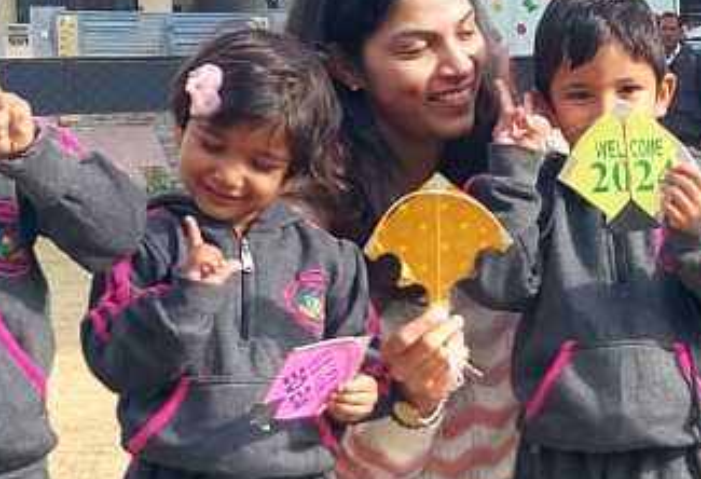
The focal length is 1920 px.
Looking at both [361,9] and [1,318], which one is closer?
[1,318]

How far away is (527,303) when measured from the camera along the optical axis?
2428 millimetres

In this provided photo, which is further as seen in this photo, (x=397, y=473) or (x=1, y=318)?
(x=397, y=473)

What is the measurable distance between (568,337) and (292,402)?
385mm

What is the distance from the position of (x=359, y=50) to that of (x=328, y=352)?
0.56 meters

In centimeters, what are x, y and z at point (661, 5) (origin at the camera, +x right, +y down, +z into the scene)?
(338, -254, 2097)

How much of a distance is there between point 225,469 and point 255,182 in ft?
1.13

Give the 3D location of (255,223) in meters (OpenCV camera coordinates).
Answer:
(-0.12, -0.02, 2.36)

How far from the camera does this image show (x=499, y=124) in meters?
2.49

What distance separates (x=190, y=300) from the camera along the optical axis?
2.20 m

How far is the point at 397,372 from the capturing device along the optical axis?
7.62 ft

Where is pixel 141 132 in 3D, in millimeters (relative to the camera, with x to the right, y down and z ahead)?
(-1656, -842, 15407)

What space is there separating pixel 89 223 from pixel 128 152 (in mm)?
12962

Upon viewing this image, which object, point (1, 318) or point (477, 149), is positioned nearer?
point (1, 318)

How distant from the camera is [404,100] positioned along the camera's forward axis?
2600 mm

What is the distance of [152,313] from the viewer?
2203 mm

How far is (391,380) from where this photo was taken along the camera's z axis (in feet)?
7.79

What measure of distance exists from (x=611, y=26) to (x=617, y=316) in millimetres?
358

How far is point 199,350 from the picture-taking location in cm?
224

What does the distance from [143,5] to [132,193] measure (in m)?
22.8

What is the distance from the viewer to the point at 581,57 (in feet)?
7.93
